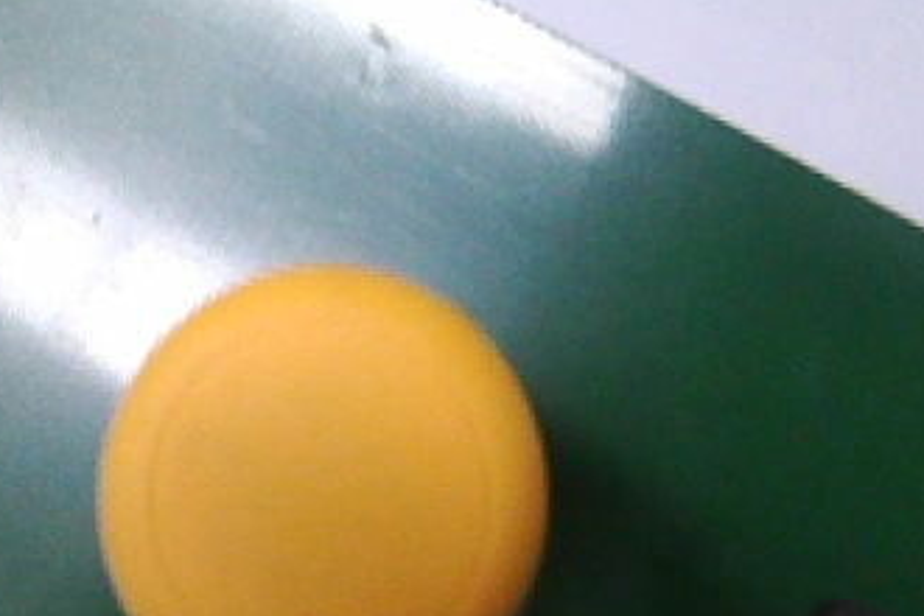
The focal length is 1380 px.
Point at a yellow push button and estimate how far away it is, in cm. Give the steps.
Location: (326, 474)
Opposite edges: (99, 498), (544, 498)
Span in pixels = 544 - 99 = 445 px
Physical span ≈ 3.9 cm
Distance from the camera = focal length * physical span / span in pixels = 1380 * 3.9 / 445 = 12.1 cm
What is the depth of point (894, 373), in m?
0.190
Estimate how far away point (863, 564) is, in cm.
18.8
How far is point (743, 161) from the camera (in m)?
0.193
